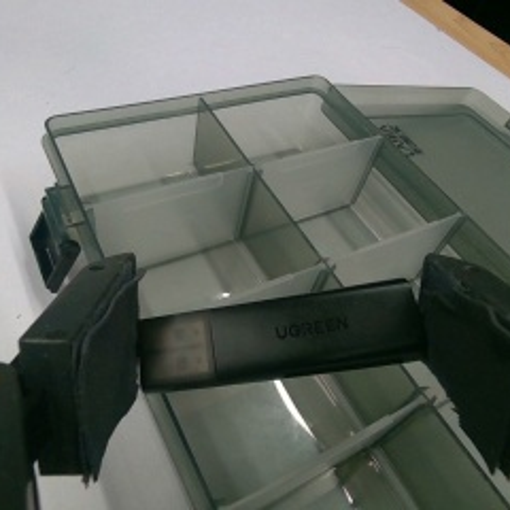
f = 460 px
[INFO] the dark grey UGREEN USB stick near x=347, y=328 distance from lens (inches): 3.3
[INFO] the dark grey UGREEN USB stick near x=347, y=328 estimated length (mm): 52
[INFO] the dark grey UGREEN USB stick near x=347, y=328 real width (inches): 0.5
